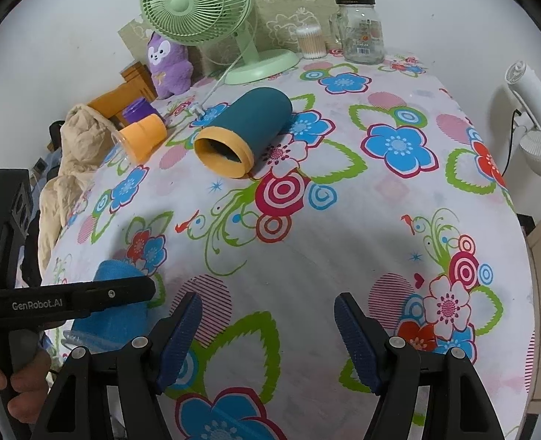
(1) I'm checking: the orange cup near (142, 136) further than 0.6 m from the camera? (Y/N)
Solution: N
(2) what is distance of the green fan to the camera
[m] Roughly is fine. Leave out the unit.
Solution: 0.38
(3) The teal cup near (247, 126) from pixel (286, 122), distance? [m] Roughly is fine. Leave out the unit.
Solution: 0.07
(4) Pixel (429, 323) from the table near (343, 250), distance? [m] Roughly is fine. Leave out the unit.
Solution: 0.08
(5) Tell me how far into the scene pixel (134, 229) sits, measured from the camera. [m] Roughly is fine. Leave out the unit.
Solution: 0.24
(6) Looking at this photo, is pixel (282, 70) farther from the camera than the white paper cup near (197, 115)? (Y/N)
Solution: No white paper cup visible
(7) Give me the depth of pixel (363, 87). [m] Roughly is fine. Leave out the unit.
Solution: 0.28
